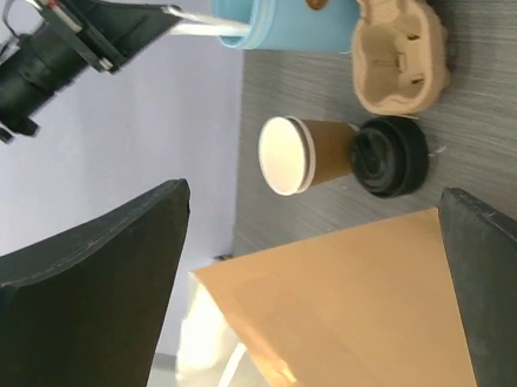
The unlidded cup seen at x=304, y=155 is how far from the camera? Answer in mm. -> About 488 millimetres.
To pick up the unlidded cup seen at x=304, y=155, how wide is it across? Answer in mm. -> About 108 millimetres.
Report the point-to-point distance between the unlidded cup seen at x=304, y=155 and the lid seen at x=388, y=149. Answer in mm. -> About 88 millimetres.
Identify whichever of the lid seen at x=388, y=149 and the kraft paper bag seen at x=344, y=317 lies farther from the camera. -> The lid.
